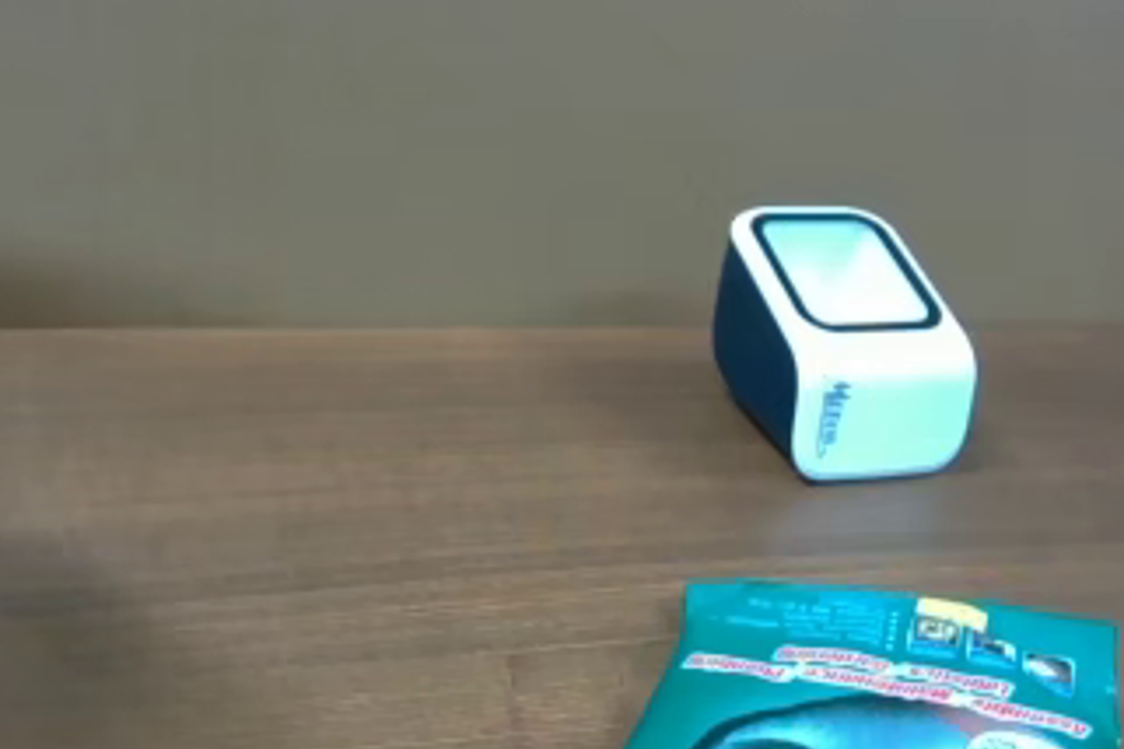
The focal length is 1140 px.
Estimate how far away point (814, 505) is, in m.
0.485
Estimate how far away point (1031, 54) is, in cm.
59.4
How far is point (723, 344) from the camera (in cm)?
55.1
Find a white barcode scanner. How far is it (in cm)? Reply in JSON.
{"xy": [842, 344], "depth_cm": 47.9}
